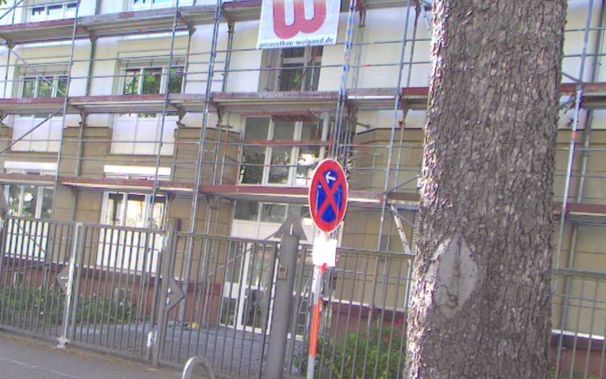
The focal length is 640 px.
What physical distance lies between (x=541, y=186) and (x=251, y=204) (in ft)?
45.7

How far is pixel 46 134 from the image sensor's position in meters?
18.2

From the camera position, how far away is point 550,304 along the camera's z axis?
11.2 feet

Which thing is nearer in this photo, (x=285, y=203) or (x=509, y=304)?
(x=509, y=304)

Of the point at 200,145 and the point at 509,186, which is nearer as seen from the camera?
the point at 509,186

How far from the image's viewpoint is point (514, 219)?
11.0 feet

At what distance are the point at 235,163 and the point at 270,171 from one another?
2.97 ft

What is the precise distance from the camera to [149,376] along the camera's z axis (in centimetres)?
848

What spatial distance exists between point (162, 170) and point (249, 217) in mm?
2527

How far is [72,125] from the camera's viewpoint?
1766 centimetres

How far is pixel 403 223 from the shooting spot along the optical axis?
45.8ft

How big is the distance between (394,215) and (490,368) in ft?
32.8

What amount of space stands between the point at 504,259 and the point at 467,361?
52cm

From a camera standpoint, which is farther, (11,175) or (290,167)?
(11,175)

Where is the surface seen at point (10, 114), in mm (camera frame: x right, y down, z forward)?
(-8492, -2158, 18149)

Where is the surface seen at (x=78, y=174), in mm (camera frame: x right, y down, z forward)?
(-6101, -432, 17087)

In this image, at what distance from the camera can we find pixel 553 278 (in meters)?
3.42

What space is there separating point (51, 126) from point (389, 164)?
9.90 m

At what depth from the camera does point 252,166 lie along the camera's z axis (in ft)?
46.9

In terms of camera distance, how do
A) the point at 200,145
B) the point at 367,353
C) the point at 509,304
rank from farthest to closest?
the point at 200,145 > the point at 367,353 > the point at 509,304

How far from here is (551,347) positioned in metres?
3.40

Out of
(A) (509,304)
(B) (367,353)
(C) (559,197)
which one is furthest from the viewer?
(B) (367,353)

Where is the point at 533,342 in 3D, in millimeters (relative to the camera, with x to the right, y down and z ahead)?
(1114, 730, 3315)
